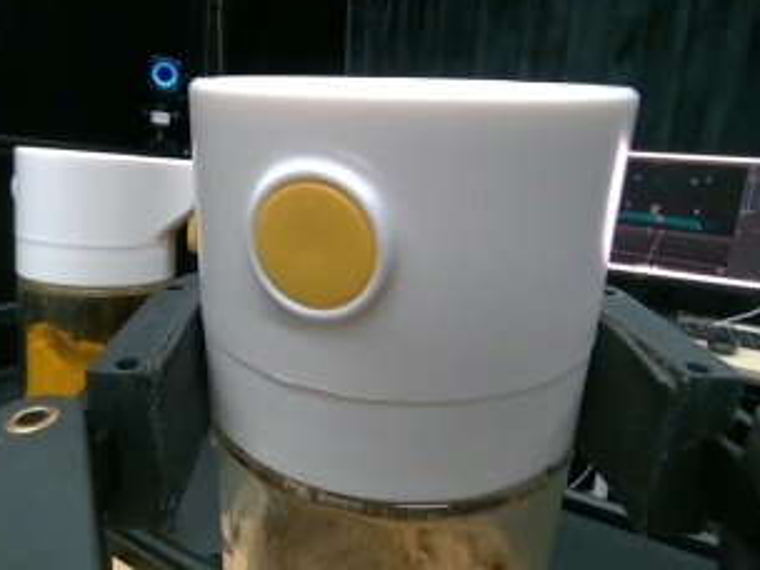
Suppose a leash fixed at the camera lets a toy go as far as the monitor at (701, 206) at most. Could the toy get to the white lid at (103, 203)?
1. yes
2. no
1
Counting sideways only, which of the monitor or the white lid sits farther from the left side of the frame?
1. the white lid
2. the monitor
2
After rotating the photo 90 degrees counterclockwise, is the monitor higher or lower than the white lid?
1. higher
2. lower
1
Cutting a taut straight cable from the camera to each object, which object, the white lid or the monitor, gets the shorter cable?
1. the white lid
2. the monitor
1
